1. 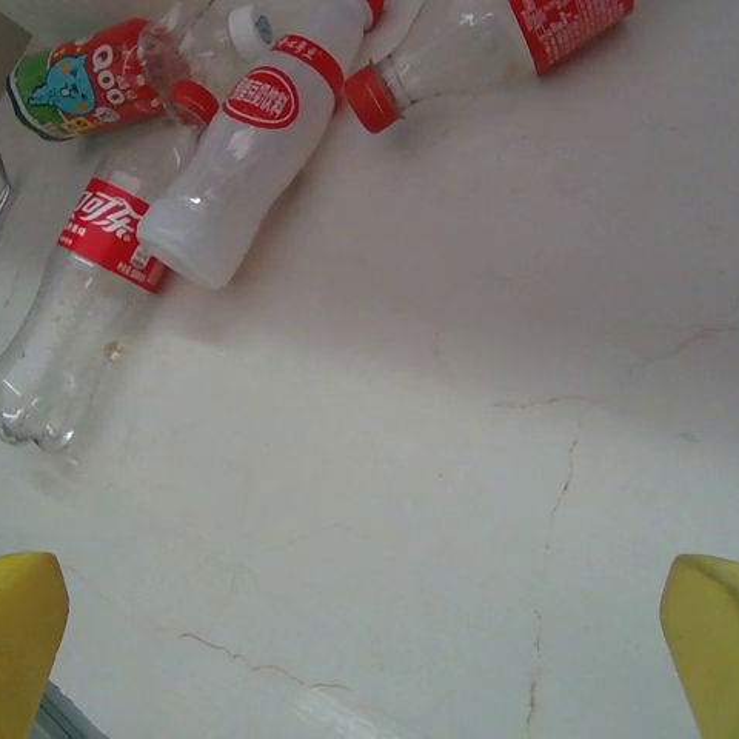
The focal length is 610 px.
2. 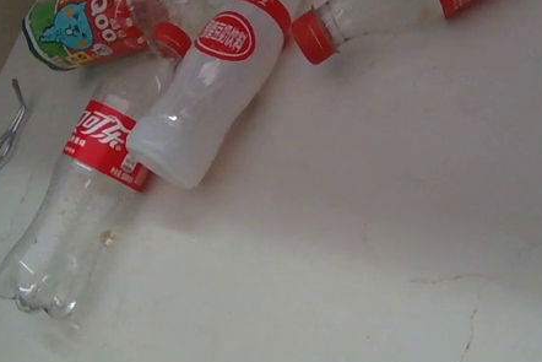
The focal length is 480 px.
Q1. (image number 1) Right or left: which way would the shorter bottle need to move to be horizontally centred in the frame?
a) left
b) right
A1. b)

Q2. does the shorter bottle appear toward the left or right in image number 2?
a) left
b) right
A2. a)

